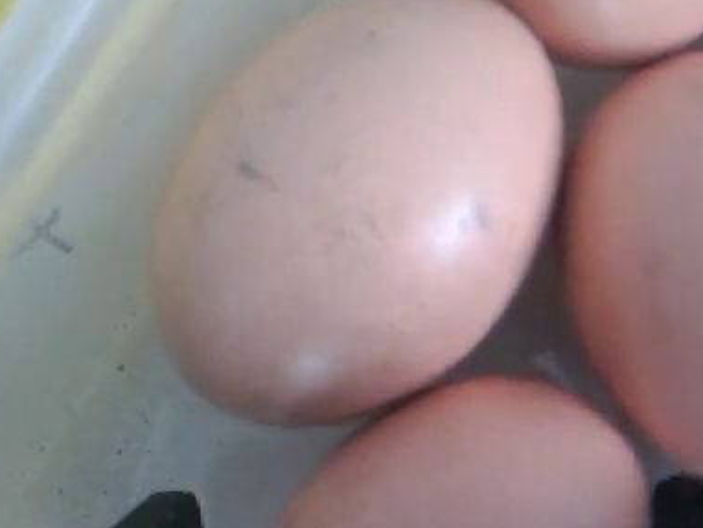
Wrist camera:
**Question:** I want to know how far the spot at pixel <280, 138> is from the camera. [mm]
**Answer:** 102mm

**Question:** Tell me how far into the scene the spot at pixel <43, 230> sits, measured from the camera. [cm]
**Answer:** 14.1cm

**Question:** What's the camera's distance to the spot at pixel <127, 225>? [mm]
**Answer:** 140mm

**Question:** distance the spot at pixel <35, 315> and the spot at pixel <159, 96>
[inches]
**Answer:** 1.5in

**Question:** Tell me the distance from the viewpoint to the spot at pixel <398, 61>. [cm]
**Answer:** 10.0cm

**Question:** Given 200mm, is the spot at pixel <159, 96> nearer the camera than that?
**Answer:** Yep

